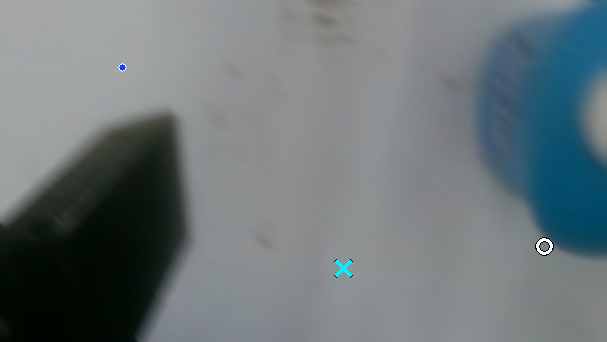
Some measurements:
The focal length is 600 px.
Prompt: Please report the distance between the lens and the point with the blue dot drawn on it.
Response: 36.4 cm

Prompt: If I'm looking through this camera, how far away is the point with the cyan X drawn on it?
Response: 36.1 cm

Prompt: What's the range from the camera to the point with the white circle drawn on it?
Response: 33.7 cm

